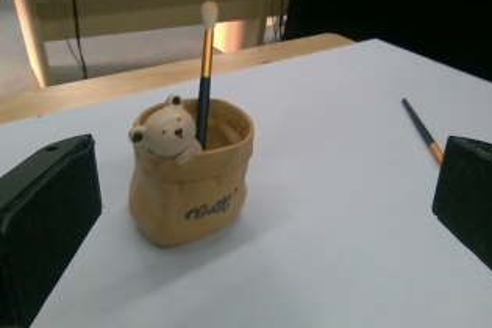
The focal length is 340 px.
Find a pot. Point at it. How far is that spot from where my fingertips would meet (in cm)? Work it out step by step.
Where the fingertips would meet: at (260, 146), depth ≈ 11.2 cm
Pot: at (189, 180), depth ≈ 20.0 cm
Ahead = object depth − fingertip depth = 20.0 − 11.2 = 8.8 cm
Right of the fingertips ≈ -3.4 cm
Down from the fingertips ≈ 2.2 cm
Distance = √(ahead² + right² + down²) = √(8.8² + (-3.4)² + 2.2²) = 9.7 cm
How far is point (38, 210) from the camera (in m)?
0.065
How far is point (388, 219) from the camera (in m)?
0.271
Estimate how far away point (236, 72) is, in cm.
47.0
